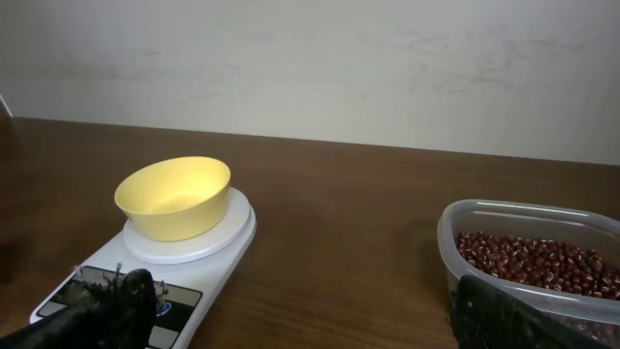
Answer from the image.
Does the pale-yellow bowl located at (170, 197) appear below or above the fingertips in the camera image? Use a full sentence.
In the camera image, the pale-yellow bowl located at (170, 197) is above the fingertips.
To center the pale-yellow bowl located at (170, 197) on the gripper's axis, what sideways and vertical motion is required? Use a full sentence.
Aligning the claw with the pale-yellow bowl located at (170, 197) in gripper coordinates takes 17.1 centimetres left and 11.6 centimetres down.
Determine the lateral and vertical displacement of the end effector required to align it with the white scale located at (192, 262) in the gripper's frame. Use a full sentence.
The alignment correction needed for the white scale located at (192, 262) in the gripper's frame is 11.8 centimetres left and 14.3 centimetres down.
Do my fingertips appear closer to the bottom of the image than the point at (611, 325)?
No.
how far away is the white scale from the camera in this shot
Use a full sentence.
In this image, the depth of the white scale is roughly 31.9 centimetres.
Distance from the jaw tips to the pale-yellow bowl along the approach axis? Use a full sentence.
The remaining forward travel before the fingers are even with the pale-yellow bowl is 26.8 centimetres.
